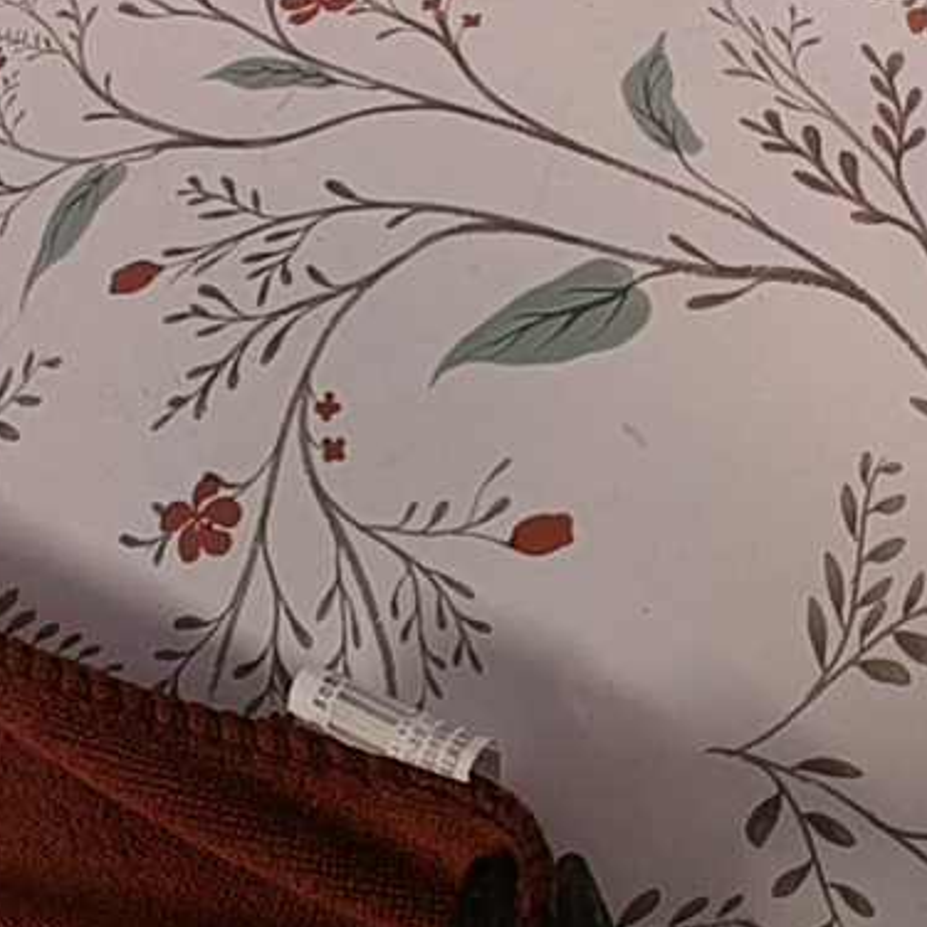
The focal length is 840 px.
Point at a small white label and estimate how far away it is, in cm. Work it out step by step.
Pixel: (330, 703)
Opposite edges: (293, 689), (498, 774)
Span in pixels = √((498 − 293)² + (774 − 689)²) = 222 px
Physical span ≈ 2.8 cm
Distance = focal length × physical span / span in pixels = 840 × 2.8 / 222 = 10.6 cm
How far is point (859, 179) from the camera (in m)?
0.12
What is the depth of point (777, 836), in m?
0.10
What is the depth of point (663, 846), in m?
0.10
